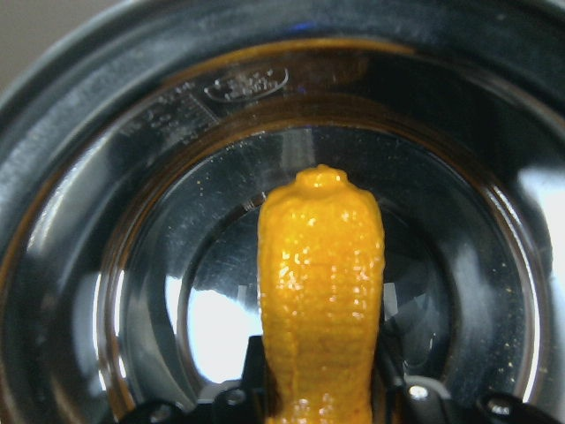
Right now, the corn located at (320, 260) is 5.3 centimeters from the gripper tips.
